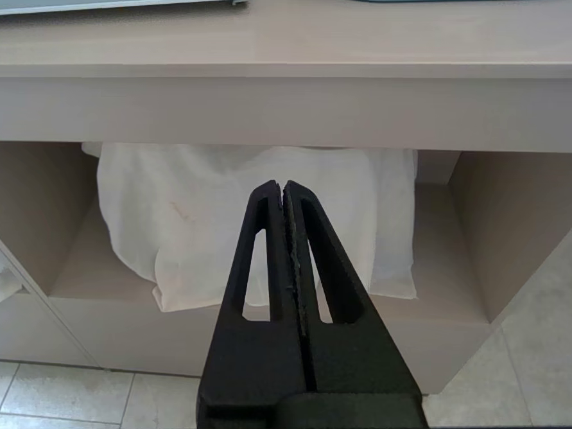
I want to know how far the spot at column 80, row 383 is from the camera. Approx. 40.7 inches
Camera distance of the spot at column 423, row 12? Approx. 17.1 inches
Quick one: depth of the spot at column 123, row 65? Approx. 14.7 inches
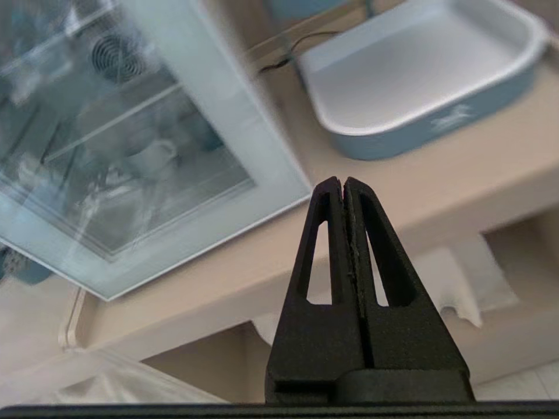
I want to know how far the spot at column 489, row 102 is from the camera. Approx. 20.0 inches
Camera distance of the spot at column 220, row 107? Approx. 17.6 inches
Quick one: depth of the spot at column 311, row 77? Approx. 29.8 inches
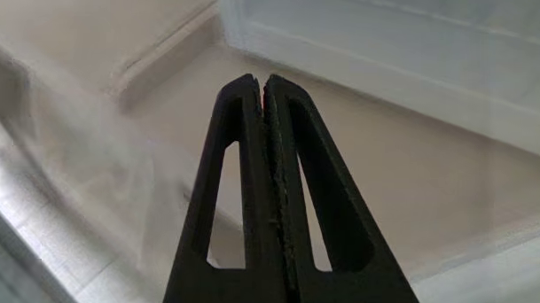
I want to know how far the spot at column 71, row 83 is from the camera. Approx. 22.8 inches
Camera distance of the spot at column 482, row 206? Approx. 15.5 inches
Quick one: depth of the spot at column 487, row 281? Approx. 14.3 inches
